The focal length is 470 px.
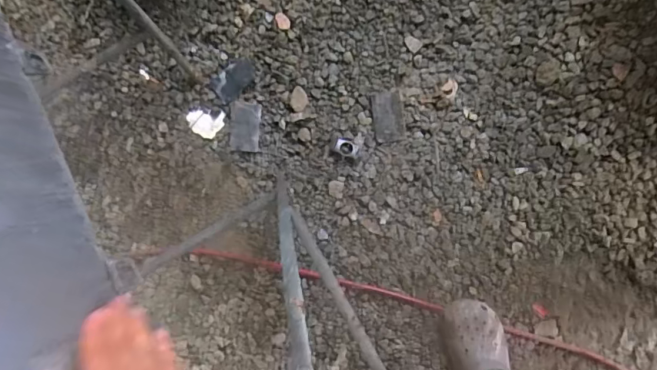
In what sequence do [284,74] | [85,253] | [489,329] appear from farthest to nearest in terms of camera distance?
1. [284,74]
2. [489,329]
3. [85,253]

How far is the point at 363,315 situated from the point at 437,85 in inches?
21.90

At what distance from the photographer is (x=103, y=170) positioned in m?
1.19

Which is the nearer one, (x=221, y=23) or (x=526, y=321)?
(x=526, y=321)

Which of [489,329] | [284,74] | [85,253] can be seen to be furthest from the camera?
[284,74]

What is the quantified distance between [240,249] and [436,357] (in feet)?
1.71

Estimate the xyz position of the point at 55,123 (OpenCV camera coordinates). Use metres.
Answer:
(-0.685, -0.154, 1.201)

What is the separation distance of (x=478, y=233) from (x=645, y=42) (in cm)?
54.3

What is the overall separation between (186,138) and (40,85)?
14.67 inches

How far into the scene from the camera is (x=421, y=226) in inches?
42.37

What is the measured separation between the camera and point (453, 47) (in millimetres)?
1077

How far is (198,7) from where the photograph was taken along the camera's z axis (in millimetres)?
1173

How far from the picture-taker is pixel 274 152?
113.5 centimetres

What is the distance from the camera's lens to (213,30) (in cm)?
116.3

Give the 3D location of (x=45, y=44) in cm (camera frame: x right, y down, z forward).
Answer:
(-72.2, -35.9, 122.4)

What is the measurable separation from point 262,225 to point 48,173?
28.40 inches

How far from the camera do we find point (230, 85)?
1151 mm

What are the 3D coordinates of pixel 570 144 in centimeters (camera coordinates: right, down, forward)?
(53.0, -8.9, 102.5)

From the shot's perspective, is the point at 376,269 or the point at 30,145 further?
the point at 376,269

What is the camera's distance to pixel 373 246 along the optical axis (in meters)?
1.09

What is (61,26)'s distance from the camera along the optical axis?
1224mm

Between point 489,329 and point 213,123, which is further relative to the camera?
point 213,123
